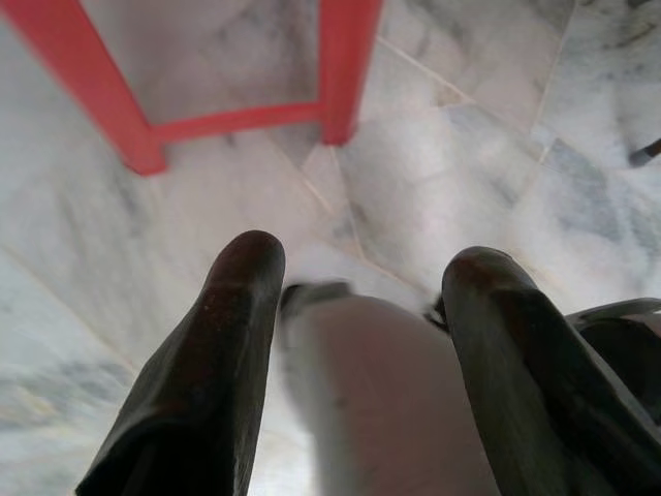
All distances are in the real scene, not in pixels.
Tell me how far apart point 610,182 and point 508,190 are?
0.610 ft

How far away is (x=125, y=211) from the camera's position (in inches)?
23.45

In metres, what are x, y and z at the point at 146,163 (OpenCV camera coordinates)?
(-0.246, -0.114, 0.550)

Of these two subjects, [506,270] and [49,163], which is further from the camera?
[49,163]

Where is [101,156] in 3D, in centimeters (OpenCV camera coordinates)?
(-32.8, -13.4, 59.2)

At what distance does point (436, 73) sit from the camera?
26.09 inches

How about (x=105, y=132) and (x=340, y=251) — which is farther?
(x=340, y=251)

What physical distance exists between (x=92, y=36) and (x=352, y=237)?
0.415 metres

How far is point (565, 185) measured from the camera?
68.9 cm

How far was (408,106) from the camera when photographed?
0.655 meters

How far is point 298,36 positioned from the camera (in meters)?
0.634

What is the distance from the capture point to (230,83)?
619 mm

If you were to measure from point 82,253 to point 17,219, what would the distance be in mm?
97

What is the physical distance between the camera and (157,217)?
1.972 ft

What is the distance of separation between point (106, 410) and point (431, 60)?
2.328 feet

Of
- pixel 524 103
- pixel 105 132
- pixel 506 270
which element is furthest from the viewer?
pixel 524 103

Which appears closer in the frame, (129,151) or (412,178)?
(129,151)

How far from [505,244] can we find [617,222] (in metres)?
0.205

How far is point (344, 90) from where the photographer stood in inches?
18.03

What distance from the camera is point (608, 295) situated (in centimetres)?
69.7

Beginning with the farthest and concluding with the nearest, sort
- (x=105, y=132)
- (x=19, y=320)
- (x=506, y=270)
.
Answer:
(x=19, y=320) → (x=105, y=132) → (x=506, y=270)

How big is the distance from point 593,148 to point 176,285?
0.701 metres

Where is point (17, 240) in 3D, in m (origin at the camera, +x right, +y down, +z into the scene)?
(-0.437, -0.016, 0.578)
